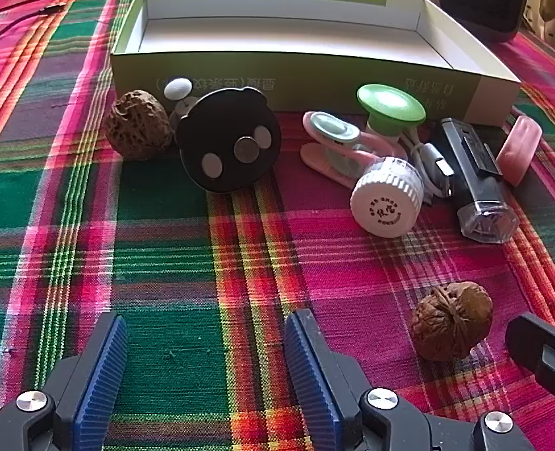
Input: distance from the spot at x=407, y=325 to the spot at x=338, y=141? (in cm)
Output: 7.8
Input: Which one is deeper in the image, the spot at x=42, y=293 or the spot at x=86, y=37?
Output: spot at x=86, y=37
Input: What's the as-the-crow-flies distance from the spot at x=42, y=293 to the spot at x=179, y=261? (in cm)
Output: 5.1
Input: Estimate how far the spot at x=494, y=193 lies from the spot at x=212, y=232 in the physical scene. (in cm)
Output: 11.9
